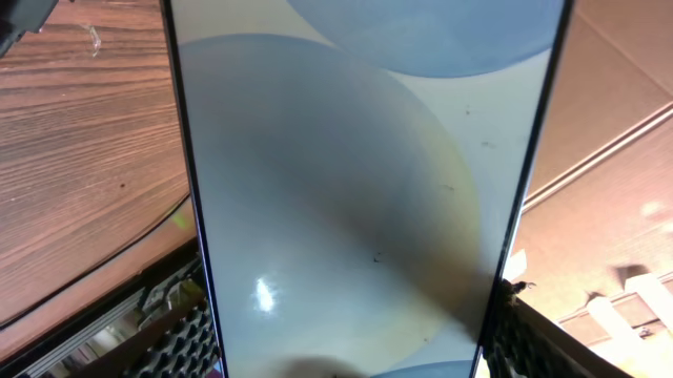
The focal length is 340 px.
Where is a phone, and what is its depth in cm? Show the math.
Location: (363, 103)
Edges: (191, 189), (525, 189)
Apparent size = 525 - 191 = 334 px
Physical size ≈ 7.4 cm
Depth = focal length · physical size / apparent size = 340 · 7.4 / 334 = 7.5 cm
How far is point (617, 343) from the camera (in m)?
0.857
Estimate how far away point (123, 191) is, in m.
0.261
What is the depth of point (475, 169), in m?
0.074
